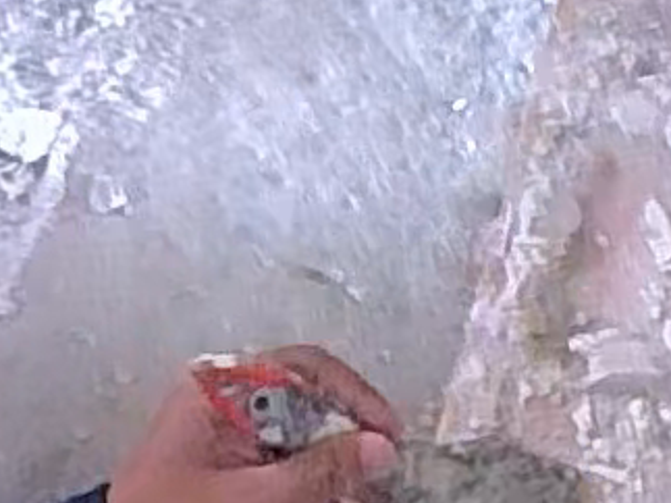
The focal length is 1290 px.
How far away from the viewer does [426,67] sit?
1.799 m

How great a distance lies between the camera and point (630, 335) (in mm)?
637

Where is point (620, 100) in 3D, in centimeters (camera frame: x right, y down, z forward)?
(16.0, -8.5, 71.5)

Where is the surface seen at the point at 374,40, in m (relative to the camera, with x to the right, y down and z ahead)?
(0.057, -0.303, 1.844)

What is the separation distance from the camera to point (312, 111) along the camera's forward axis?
1.777 meters

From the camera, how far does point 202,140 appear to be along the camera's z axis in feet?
5.675

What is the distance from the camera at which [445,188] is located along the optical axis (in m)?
1.698

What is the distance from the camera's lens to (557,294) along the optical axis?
2.125ft

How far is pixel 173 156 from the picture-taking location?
1714mm

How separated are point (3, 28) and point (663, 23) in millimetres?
1300

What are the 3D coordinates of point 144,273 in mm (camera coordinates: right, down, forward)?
(-233, 25, 1624)

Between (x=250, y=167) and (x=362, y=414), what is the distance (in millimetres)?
1269

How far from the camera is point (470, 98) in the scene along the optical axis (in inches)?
69.13

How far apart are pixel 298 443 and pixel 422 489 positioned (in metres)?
0.051

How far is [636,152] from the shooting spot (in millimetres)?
698
